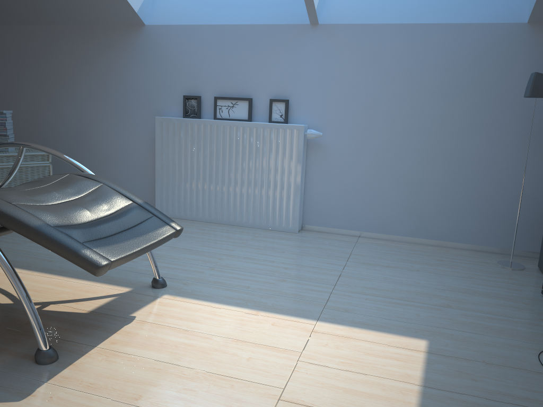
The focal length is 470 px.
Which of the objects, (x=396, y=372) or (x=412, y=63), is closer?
(x=396, y=372)

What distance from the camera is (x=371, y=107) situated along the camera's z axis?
331 centimetres

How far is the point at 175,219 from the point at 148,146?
66 centimetres

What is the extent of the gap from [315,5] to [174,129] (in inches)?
54.4

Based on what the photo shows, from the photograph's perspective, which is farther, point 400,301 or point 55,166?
point 55,166

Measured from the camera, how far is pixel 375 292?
2.42 meters

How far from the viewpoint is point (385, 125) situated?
130 inches

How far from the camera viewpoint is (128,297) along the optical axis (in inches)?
87.3

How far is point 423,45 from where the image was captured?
3.14m

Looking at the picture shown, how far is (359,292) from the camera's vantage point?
7.91ft

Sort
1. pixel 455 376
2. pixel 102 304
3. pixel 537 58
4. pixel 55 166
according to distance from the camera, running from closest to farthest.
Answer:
1. pixel 455 376
2. pixel 102 304
3. pixel 537 58
4. pixel 55 166

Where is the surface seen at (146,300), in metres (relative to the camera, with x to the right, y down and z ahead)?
(-0.58, 0.45, 2.19)

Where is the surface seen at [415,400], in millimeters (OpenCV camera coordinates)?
(465, 636, 1519)

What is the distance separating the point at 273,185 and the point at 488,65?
64.8 inches

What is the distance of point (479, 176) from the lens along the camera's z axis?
3.18 m

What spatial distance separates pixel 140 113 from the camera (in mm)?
3852

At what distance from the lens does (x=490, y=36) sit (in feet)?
9.89

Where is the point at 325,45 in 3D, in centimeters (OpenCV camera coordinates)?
(38, -112, 332)

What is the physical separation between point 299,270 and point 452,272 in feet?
3.00

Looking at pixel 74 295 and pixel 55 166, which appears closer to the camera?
pixel 74 295

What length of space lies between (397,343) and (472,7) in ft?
7.66

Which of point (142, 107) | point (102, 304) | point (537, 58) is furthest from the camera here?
point (142, 107)

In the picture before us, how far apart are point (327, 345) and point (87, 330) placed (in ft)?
3.14
